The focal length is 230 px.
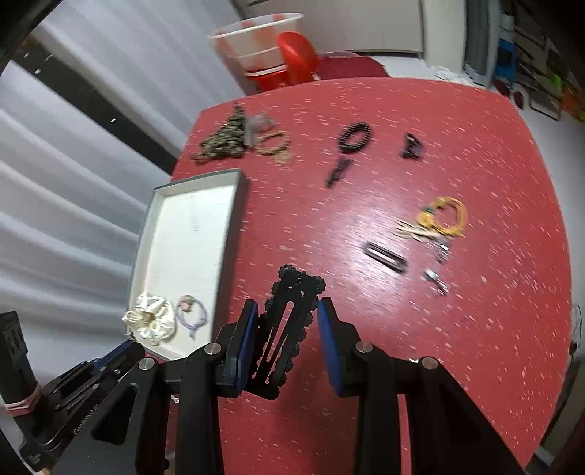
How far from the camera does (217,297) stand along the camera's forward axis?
10.46 inches

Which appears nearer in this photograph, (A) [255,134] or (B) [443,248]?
(B) [443,248]

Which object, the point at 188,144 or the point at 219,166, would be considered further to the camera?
the point at 188,144

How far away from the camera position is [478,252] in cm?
19.7

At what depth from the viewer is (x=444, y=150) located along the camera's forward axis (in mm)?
242

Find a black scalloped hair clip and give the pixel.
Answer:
[289, 322]

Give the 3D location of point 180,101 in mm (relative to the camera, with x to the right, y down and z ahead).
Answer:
(-360, -512, 591)

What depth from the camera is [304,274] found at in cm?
12.6

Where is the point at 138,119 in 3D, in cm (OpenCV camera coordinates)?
(-43.6, -38.8, 48.1)

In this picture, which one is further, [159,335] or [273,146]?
[273,146]

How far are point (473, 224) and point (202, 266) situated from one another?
0.379 metres

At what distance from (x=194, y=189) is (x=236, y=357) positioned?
364 millimetres

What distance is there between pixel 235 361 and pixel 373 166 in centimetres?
29.0

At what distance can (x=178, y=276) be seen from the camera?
1.093ft

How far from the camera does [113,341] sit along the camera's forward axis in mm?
483

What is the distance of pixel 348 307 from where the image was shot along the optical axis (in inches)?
9.42

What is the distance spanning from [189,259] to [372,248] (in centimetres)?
26.6

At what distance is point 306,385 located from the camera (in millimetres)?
229
